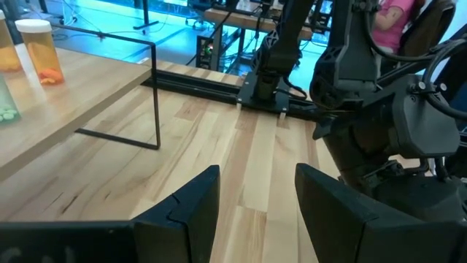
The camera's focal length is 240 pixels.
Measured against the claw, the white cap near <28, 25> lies left.
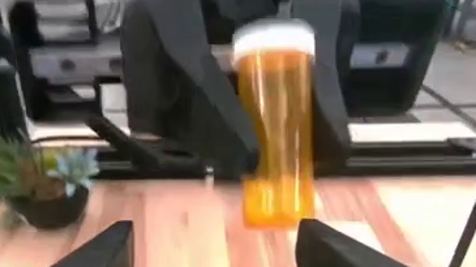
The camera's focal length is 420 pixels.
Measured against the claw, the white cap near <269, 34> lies right.
